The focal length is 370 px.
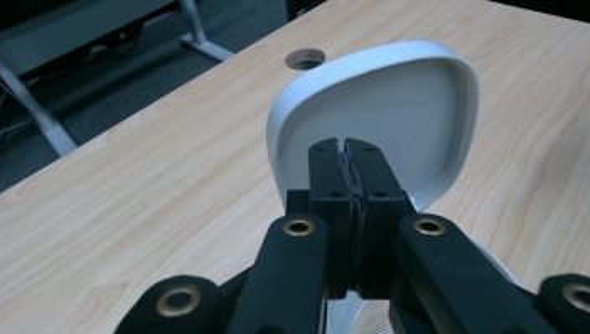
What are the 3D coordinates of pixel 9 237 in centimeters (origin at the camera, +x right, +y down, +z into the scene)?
(-24.2, 6.0, 32.1)

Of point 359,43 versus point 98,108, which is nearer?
point 359,43

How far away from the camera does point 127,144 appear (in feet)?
1.264

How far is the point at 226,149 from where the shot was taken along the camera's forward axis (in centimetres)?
35.9

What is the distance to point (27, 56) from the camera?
1365mm

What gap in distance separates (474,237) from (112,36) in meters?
1.996

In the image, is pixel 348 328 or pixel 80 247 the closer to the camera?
pixel 348 328

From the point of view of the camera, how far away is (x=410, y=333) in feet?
0.248

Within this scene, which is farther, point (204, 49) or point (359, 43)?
point (204, 49)

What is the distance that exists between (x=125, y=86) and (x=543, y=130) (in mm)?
1695

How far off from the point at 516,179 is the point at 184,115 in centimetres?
33.0

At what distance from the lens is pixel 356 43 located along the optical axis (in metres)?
0.462

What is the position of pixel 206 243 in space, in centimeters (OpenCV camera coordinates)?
(-6.8, 6.0, 28.8)

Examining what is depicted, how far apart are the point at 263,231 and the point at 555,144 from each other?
26.2 cm

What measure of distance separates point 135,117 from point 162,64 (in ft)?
4.858

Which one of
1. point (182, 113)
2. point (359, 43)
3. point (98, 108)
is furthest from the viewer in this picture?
point (98, 108)

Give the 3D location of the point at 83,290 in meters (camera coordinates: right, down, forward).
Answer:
(-0.156, 0.092, 0.275)

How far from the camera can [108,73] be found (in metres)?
1.770

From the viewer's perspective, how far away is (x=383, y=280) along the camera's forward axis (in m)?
0.087

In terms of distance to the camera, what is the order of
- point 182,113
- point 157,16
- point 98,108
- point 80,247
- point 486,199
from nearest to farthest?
point 486,199, point 80,247, point 182,113, point 98,108, point 157,16

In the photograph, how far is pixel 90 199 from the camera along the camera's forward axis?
33.9 cm

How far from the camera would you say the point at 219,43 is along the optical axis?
1.828 m

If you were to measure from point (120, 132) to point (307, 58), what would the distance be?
229 mm
